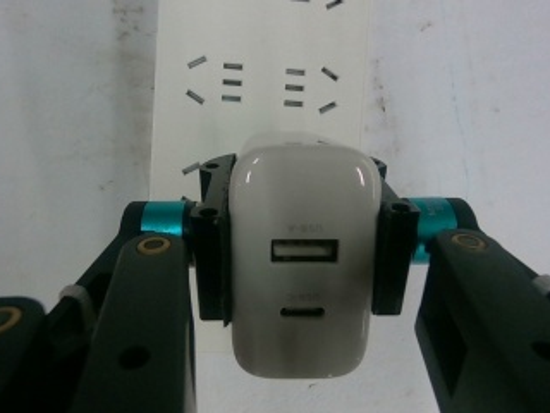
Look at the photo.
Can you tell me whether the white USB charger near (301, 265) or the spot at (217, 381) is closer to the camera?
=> the white USB charger near (301, 265)
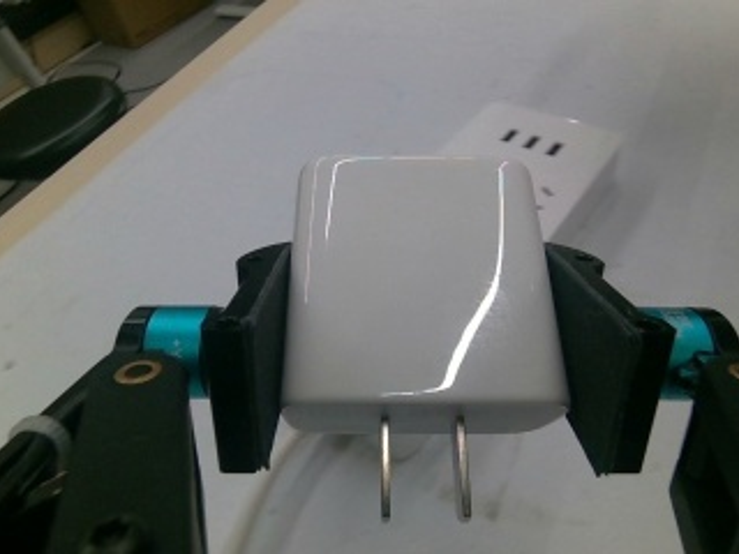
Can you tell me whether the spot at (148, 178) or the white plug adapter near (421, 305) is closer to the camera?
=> the white plug adapter near (421, 305)
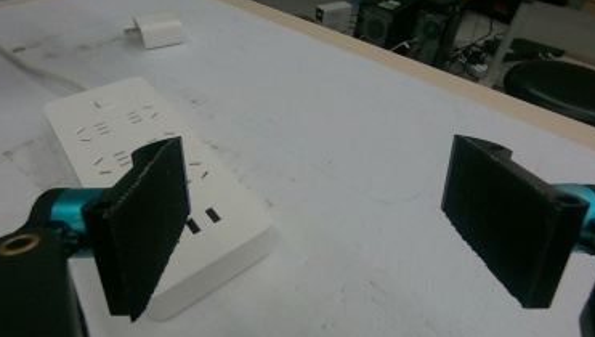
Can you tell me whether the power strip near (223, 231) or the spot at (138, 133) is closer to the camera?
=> the power strip near (223, 231)
